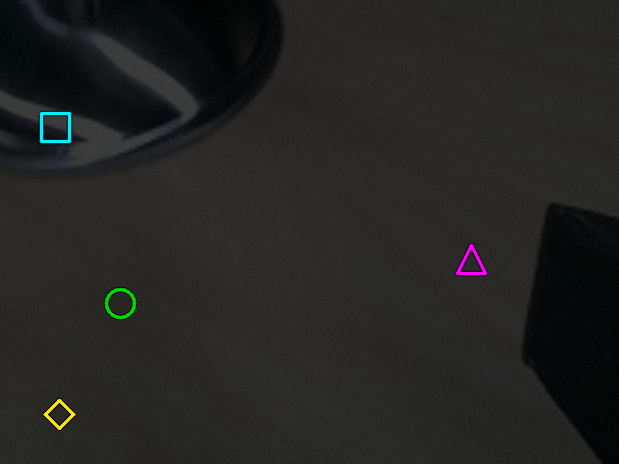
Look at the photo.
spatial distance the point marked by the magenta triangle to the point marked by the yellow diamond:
122 millimeters
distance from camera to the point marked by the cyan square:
248 millimeters
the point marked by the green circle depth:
208 millimeters
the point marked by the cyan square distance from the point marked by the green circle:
78 millimeters
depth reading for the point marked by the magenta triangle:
221 millimeters
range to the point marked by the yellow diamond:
187 millimeters
